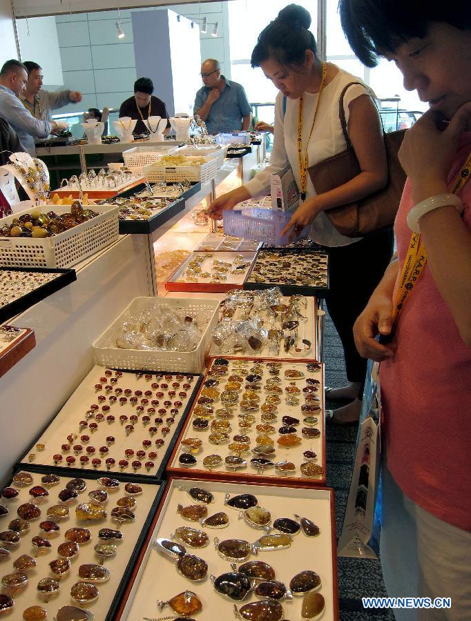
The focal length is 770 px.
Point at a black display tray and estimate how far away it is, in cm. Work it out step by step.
Position in the image: (112, 472)
Edges: (16, 468), (186, 421)
Size in pixels = sqrt((186 - 16)^2 + (468 - 421)^2) = 176 px
Actual size: about 28.7 cm
Depth = focal length * actual size / size in pixels = 770 * 28.7 / 176 = 125.6 cm
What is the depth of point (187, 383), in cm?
145.4
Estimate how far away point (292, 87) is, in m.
1.76
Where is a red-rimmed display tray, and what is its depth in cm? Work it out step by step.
Position in the image: (253, 432)
Edges: (167, 465), (323, 407)
Size in pixels = sqrt((323 - 167)^2 + (465 - 407)^2) = 166 px
Actual size: about 27.8 cm
Depth = focal length * actual size / size in pixels = 770 * 27.8 / 166 = 129.0 cm
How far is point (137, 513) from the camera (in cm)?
117.6
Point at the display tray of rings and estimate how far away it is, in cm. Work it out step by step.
Position in the image: (116, 426)
Edges: (18, 466), (197, 387)
Size in pixels = sqrt((197 - 18)^2 + (466 - 387)^2) = 196 px
Actual size: about 34.4 cm
Depth = focal length * actual size / size in pixels = 770 * 34.4 / 196 = 135.1 cm
